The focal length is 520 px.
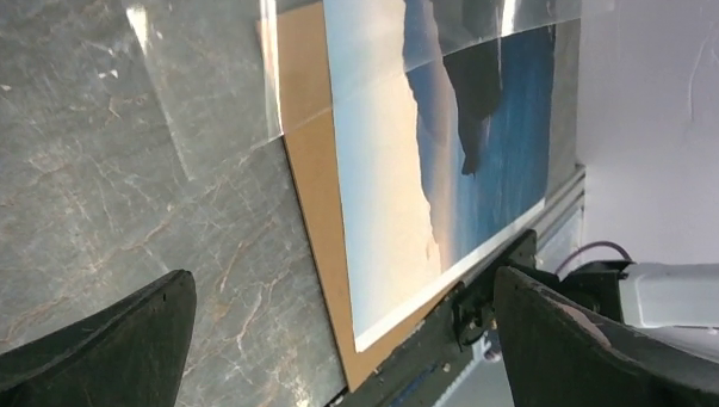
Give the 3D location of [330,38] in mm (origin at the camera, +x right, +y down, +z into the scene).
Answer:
(-19, -110, 347)

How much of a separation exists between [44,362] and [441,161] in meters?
0.43

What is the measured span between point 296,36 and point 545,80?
410 millimetres

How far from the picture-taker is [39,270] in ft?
0.77

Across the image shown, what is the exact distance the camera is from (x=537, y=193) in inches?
26.43

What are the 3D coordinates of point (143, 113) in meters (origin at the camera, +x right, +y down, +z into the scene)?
(-0.110, -0.046, 0.261)

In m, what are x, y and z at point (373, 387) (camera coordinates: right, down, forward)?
(0.013, 0.167, 0.466)

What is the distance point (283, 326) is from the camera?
364 millimetres

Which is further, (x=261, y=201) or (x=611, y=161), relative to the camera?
(x=611, y=161)

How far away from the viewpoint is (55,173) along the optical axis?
9.21 inches

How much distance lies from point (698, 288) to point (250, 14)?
45.7cm

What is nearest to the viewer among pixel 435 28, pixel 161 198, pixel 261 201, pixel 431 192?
pixel 161 198

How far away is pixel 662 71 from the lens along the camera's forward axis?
2.292ft

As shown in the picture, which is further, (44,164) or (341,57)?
(341,57)

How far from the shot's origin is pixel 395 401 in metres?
0.49

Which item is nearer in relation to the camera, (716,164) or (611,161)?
(716,164)

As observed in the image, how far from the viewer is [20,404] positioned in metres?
0.07

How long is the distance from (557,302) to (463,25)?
0.40m

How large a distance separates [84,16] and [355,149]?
201mm

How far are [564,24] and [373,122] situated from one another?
404 mm

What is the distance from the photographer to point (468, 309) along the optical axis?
1.857ft

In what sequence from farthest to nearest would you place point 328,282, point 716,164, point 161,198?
1. point 716,164
2. point 328,282
3. point 161,198

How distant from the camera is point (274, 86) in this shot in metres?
0.32
